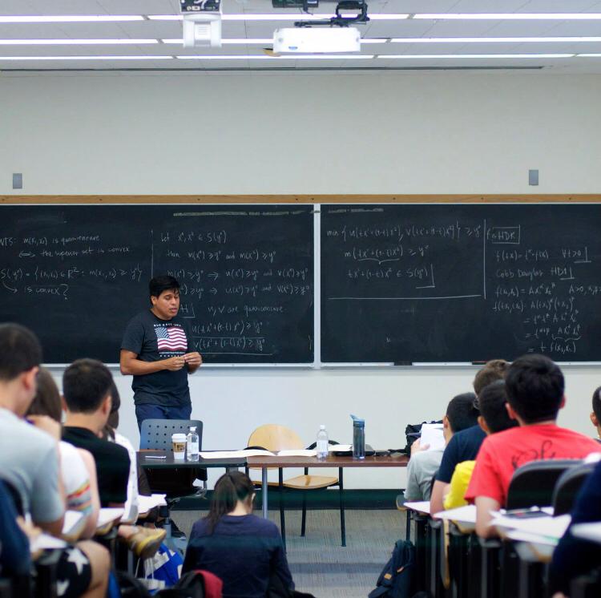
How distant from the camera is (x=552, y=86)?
12.5 metres

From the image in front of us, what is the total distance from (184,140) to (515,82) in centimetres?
259

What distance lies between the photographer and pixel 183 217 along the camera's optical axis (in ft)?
40.6

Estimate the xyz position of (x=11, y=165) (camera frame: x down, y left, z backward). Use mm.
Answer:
(-1024, 2218, -12422)

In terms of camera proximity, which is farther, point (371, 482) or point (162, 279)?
point (371, 482)

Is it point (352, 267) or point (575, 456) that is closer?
point (575, 456)

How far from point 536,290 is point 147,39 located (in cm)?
385

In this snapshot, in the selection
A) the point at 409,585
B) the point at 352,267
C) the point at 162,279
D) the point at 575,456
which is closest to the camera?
the point at 575,456

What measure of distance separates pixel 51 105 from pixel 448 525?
717cm

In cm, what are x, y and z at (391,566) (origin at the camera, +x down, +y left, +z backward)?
(120, -41, -725)

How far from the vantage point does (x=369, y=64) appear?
1174 centimetres

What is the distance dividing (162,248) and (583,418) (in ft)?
11.5

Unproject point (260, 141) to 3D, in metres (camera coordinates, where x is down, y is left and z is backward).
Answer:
(-1.21, 0.30, -12.43)

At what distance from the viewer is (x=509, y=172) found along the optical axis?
1249 cm

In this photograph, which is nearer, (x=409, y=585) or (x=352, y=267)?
(x=409, y=585)

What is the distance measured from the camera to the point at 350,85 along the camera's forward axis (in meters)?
12.4

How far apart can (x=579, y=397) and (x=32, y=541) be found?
8.94m

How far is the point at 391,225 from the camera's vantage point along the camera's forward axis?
489 inches

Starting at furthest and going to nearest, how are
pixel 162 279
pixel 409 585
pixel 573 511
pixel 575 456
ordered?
pixel 162 279 → pixel 409 585 → pixel 575 456 → pixel 573 511

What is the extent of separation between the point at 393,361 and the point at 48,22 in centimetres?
417

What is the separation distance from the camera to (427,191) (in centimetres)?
1249

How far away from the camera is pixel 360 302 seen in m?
12.4

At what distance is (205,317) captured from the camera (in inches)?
487
